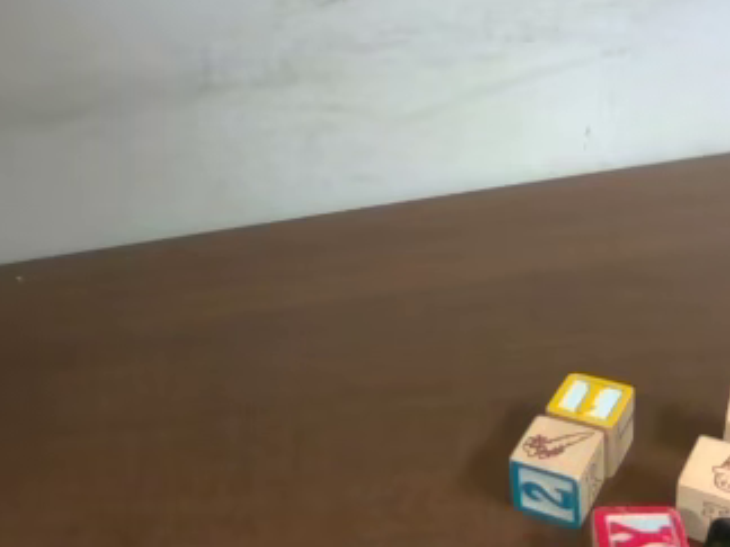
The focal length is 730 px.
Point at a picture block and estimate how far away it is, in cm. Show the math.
Position in the image: (591, 404)
Endpoints: (568, 377), (630, 442)
Apparent size = sqrt((630 - 568)^2 + (442 - 377)^2) = 90 px
Real size ≈ 3.8 cm
Distance from the camera = focal length * real size / apparent size = 730 * 3.8 / 90 = 30.8 cm
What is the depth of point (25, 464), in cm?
40.6
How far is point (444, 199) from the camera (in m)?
0.611
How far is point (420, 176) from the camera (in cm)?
61.2
